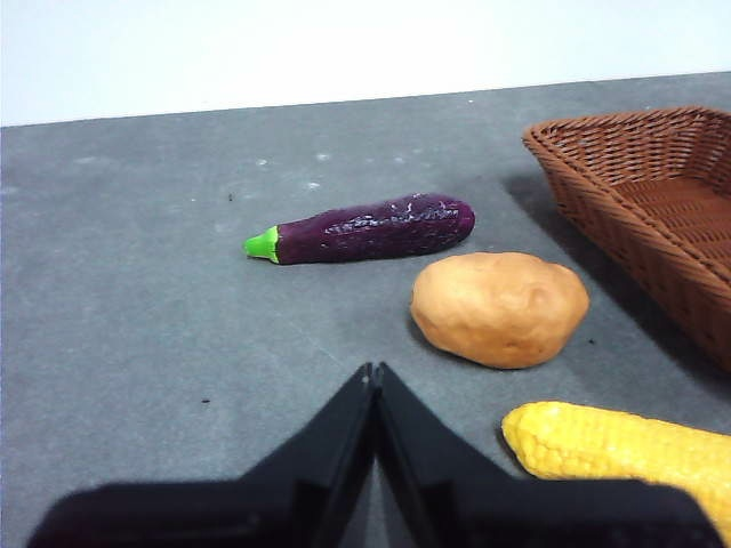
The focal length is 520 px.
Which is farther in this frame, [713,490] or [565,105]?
[565,105]

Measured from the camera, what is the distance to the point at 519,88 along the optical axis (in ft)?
2.45

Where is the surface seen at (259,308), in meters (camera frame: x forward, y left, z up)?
(0.336, 0.074, -0.022)

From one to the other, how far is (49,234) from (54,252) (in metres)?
0.04

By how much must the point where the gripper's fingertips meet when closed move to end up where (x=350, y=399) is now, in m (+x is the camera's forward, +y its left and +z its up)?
(-0.025, 0.005, 0.001)

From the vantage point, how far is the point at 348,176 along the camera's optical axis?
1.673 ft

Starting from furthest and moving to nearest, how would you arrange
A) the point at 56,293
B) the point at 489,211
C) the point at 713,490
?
the point at 489,211, the point at 56,293, the point at 713,490

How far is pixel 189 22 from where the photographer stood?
0.63 metres

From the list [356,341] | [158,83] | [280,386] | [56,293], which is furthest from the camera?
[158,83]

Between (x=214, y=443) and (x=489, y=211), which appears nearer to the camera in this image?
(x=214, y=443)

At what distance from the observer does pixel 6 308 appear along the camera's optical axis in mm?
339

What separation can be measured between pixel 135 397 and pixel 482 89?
25.59 inches

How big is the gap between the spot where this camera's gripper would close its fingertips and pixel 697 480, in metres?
0.14

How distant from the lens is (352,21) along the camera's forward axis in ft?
2.19

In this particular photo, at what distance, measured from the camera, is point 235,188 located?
1.601ft

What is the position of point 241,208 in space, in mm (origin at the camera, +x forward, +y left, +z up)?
(456, 117, 59)

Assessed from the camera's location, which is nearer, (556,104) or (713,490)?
(713,490)

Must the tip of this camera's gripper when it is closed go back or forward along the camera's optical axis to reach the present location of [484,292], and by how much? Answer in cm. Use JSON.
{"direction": "forward", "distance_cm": 12.5}

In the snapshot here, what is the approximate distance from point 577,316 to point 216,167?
398 mm

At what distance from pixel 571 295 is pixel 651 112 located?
0.28m

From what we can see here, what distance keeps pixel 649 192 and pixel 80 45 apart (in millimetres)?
645

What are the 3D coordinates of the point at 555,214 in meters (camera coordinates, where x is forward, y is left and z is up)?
(0.438, -0.153, 0.051)

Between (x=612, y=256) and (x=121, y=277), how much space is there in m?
0.34

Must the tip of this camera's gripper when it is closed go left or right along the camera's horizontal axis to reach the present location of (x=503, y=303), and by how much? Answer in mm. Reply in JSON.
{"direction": "right", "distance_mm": 63}

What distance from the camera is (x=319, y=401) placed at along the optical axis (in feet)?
0.88

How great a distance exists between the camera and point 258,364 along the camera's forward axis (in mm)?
293

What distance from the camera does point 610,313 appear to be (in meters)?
0.33
